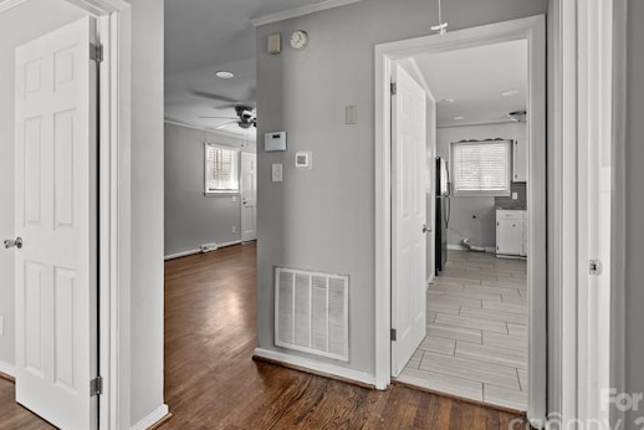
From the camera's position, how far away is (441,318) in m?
3.51

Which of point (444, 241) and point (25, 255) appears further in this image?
point (444, 241)

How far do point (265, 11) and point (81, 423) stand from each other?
2.62 m

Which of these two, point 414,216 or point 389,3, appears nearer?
point 389,3

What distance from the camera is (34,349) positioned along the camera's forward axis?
208cm

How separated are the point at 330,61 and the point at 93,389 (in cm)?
224

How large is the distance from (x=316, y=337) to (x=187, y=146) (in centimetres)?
559

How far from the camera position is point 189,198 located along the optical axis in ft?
23.3

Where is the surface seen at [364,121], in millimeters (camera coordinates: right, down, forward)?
(274, -597, 2267)

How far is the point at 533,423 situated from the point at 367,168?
164 centimetres

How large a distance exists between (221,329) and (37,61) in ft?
7.82

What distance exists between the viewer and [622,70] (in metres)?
0.76

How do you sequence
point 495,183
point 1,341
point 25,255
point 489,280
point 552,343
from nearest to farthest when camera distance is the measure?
point 552,343
point 25,255
point 1,341
point 489,280
point 495,183

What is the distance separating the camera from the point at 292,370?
8.43ft

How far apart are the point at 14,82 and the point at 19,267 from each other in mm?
1135

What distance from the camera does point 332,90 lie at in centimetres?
236

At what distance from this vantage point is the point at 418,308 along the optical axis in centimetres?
291

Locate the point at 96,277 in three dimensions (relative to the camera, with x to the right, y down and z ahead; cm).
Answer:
(-107, 29, 178)

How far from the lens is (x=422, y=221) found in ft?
9.85

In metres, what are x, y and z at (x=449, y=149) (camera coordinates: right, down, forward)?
(2.59, -1.33, 7.25)

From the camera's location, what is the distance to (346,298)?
2.40m

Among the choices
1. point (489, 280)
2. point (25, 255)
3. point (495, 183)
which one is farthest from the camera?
point (495, 183)
